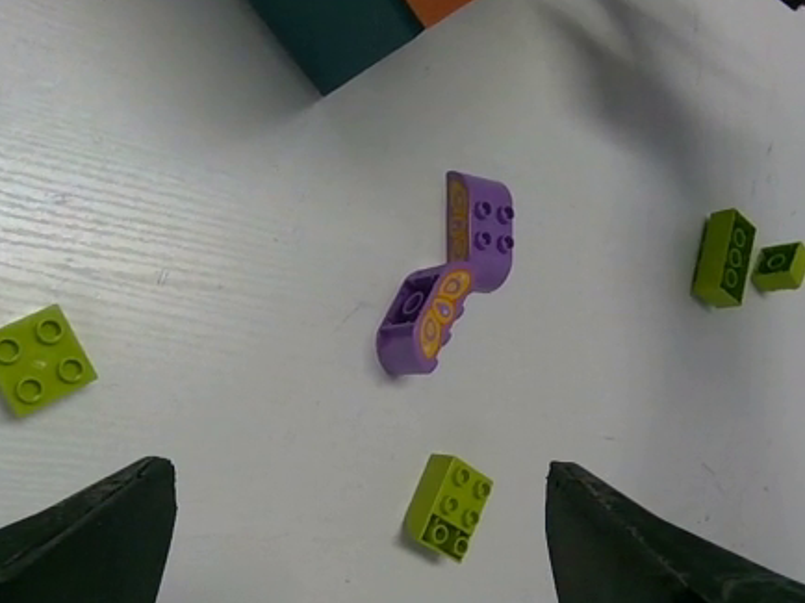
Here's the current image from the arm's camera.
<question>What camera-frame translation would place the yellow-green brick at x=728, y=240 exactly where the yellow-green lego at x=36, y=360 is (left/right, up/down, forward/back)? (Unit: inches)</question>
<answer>Left 14.6 inches / down 3.8 inches / back 9.9 inches</answer>
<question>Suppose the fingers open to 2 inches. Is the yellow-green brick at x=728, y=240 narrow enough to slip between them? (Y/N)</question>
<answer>Y</answer>
